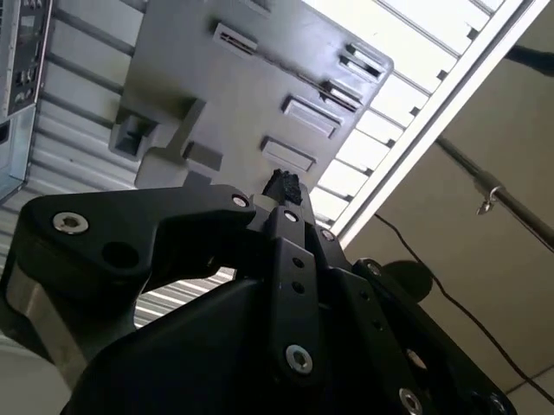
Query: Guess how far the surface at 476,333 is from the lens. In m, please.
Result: 1.901
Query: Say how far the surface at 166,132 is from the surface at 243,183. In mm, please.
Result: 96
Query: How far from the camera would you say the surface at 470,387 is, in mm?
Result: 80
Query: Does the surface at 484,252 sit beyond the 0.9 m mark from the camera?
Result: Yes
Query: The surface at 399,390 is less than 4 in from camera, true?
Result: Yes
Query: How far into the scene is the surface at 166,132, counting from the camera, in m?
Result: 0.346
